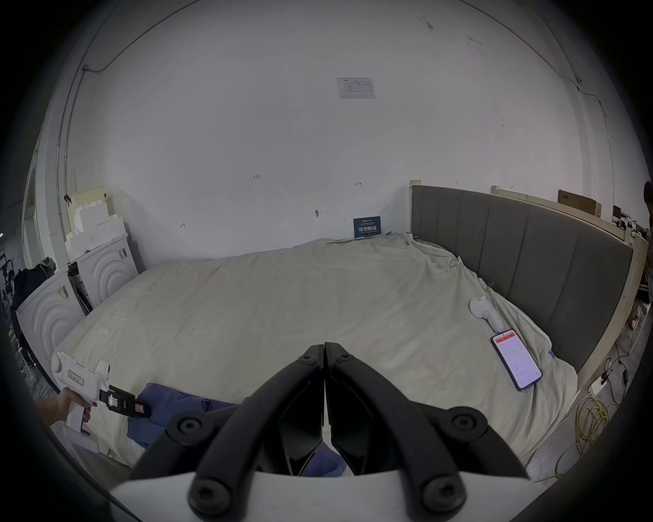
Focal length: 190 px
Query: Which is further into the scene, the point at (x=273, y=390) or the point at (x=266, y=223)?
Result: the point at (x=266, y=223)
Query: Judging from the image, how far is the point at (x=285, y=147) from the point at (x=202, y=407)?
Result: about 122.9 centimeters
Query: Estimate how far from the lens the point at (x=285, y=147) is.
Result: about 101.0 centimeters
Query: How far does the camera sit from the point at (x=471, y=159)?
Result: about 104.1 centimeters
Query: farther from camera: the point at (x=202, y=407) than the point at (x=361, y=133)?
Result: no
Query: The point at (x=298, y=182) — depth?
Result: about 109.9 centimeters
